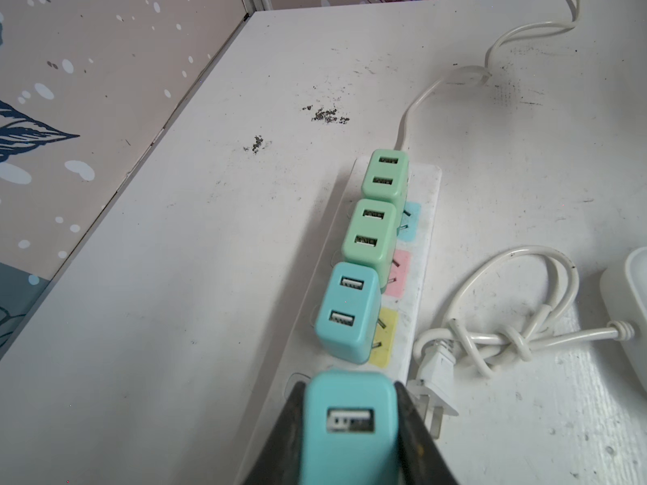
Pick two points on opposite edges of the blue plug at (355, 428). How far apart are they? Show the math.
Actual size ≈ 2.5 cm
Endpoints: (303, 427), (398, 429)
Size in pixels = √((398 - 303)² + (429 - 427)²) = 95 px
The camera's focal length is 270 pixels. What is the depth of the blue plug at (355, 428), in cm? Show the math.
Depth = focal length × actual size / size in pixels = 270 × 2.5 / 95 = 7.1 cm
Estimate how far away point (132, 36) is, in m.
0.358
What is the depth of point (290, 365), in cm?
17.2
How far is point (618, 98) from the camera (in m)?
0.287
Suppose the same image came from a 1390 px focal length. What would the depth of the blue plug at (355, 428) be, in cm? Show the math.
Depth = focal length × actual size / size in pixels = 1390 × 2.5 / 95 = 36.6 cm
